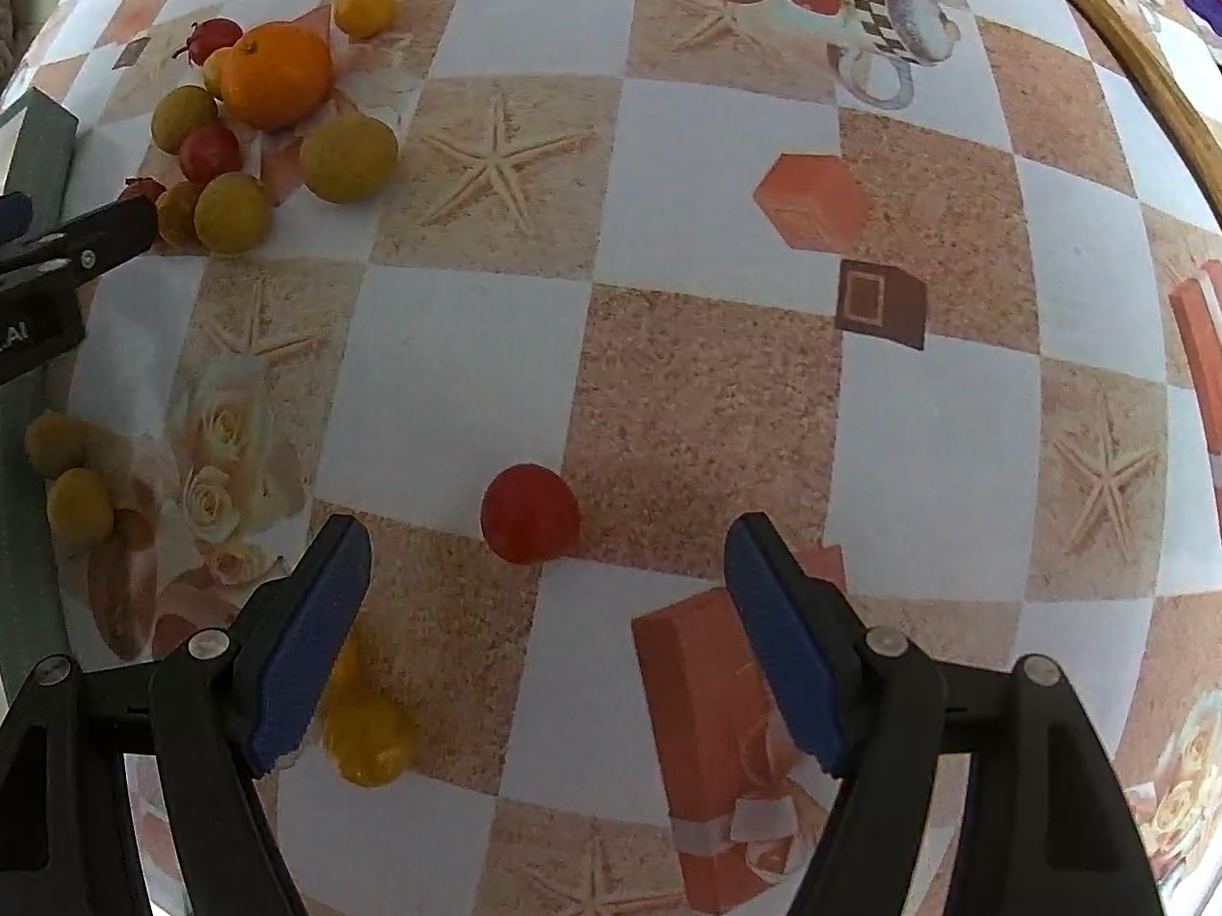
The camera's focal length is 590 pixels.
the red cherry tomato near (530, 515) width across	21 mm
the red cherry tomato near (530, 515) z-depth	119 mm
